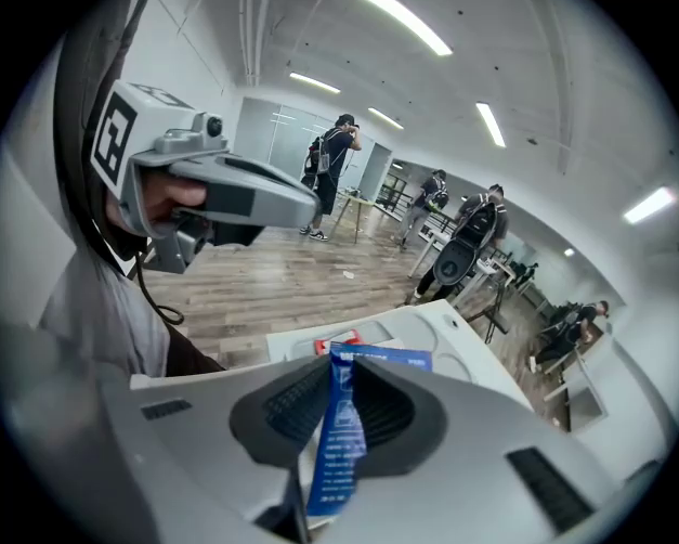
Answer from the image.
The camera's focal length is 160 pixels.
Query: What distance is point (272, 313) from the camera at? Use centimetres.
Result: 111.4 cm from the camera.
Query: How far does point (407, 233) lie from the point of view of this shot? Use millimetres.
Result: About 2774 mm from the camera.
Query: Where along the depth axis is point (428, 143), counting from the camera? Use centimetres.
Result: It's about 360.3 cm away.
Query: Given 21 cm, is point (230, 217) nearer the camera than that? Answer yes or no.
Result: yes
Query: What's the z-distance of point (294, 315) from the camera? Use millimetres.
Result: 1169 mm, roughly.
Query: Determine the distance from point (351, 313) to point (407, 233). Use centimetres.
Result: My estimate is 209.0 cm.
